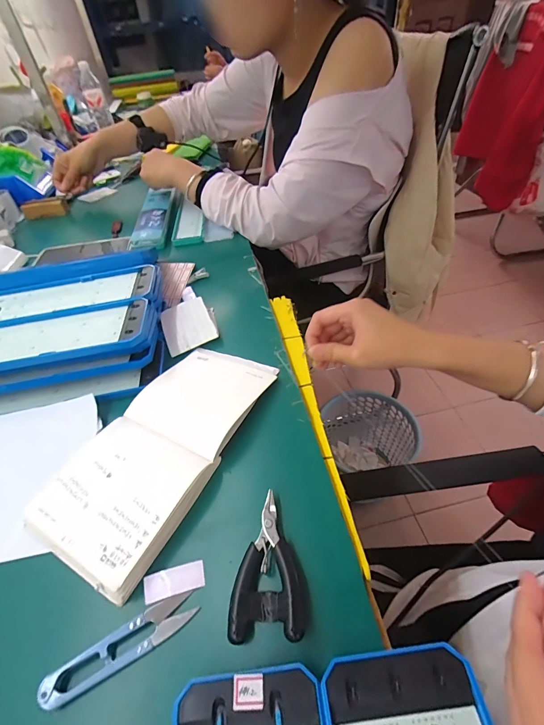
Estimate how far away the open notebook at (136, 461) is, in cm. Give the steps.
Edge pixels: (219, 353), (69, 568)
Real size parallel to the image plane ~ 25.8 cm
Apparent size = sqrt((219 - 69)**2 + (568 - 353)**2) = 262 px
Focal length ~ 350 px
Distance = focal length * real size / apparent size = 350 * 25.8 / 262 = 34.5 cm
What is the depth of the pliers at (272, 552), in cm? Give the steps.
Edge pixels: (272, 490), (234, 645)
Real size parallel to the image plane ~ 11.7 cm
Apparent size = sqrt((272 - 234)**2 + (645 - 490)**2) = 160 px
Distance = focal length * real size / apparent size = 350 * 11.7 / 160 = 25.6 cm
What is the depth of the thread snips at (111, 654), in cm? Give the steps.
Edge pixels: (36, 698), (192, 593)
Real size parallel to the image plane ~ 12.7 cm
Apparent size = sqrt((192 - 36)**2 + (698 - 593)**2) = 188 px
Distance = focal length * real size / apparent size = 350 * 12.7 / 188 = 23.6 cm
